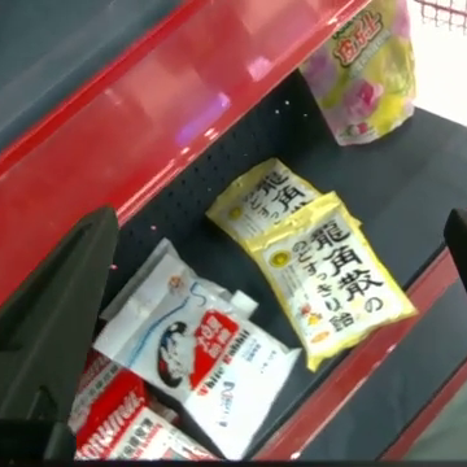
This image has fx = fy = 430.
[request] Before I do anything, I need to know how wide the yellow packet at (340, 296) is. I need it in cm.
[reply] Just about 12.6 cm.
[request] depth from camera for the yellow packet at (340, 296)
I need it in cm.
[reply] I'd say 48.7 cm.
